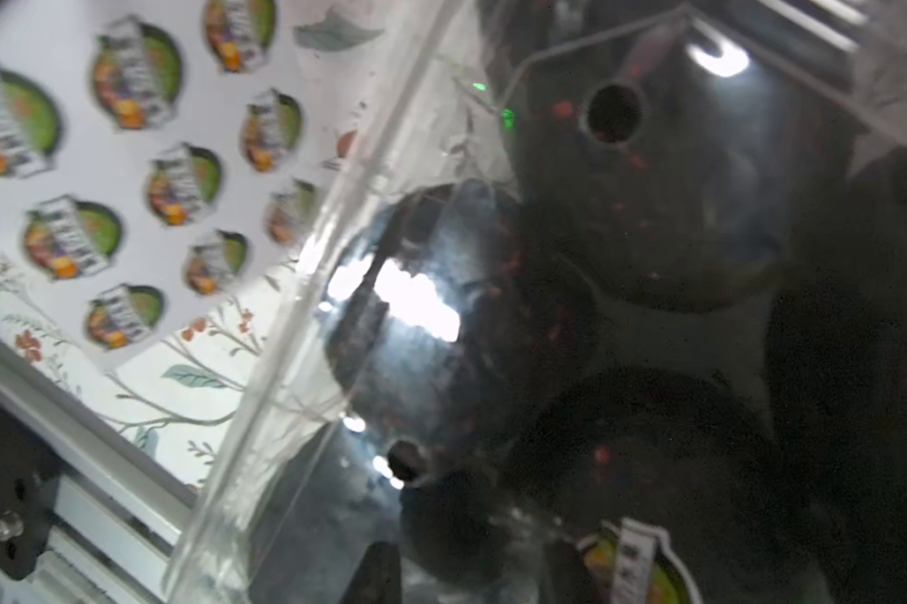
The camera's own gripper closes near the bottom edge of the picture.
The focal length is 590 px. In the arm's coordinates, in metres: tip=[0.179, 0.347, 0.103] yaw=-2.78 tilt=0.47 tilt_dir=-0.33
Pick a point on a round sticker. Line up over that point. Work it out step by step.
Round sticker: at (648, 600)
Spot straight below the gripper: (581, 376)
Gap right in the picture ≈ 0.027 m
Gap up in the picture ≈ -0.006 m
Picture right, in the arm's axes = (cos(yaw), sin(yaw)) = (cos(-2.78), sin(-2.78)) = (-0.935, -0.354)
Picture up, in the arm's axes = (-sin(yaw), cos(yaw)) = (0.354, -0.935)
Move = gap right × picture right + gap up × picture up = 0.027 × (-0.935, -0.354) + (-0.006) × (0.354, -0.935) = (-0.027, -0.004) m
Goal = tip + move = (0.179, 0.347) + (-0.027, -0.004) = (0.152, 0.343) m
Length of the move = √((-0.027)² + (-0.004)²) = 0.027 m
Lined up already (within 0.02 m)? 0.027 ≥ 0.02, so no
